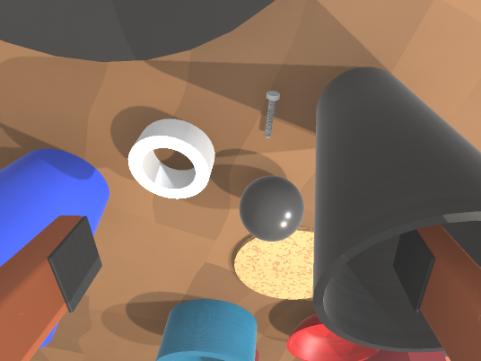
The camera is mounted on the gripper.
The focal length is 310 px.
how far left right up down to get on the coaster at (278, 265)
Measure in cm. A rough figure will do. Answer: 2 centimetres right / 13 centimetres down
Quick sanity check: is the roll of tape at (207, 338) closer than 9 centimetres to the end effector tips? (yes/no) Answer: no
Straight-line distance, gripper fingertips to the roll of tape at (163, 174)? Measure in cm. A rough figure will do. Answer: about 12 centimetres
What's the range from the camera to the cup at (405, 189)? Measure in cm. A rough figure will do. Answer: about 8 centimetres
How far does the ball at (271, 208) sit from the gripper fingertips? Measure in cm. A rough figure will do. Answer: about 8 centimetres
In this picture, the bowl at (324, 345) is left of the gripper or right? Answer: right
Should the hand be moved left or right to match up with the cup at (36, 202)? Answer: left
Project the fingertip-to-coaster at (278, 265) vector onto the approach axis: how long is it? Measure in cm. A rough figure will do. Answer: about 12 centimetres
